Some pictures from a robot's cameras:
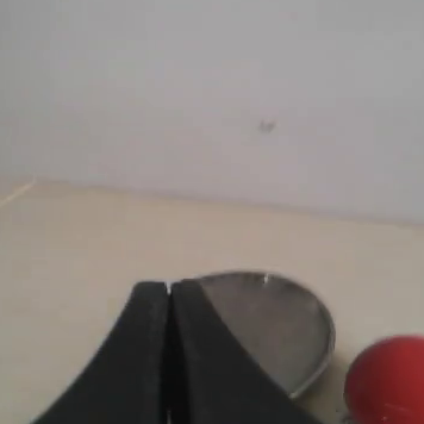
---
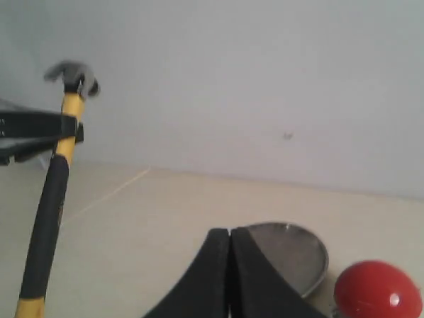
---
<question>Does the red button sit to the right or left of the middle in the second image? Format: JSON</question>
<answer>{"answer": "right"}</answer>
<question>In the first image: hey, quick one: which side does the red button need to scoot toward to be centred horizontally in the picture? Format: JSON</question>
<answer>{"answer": "left"}</answer>
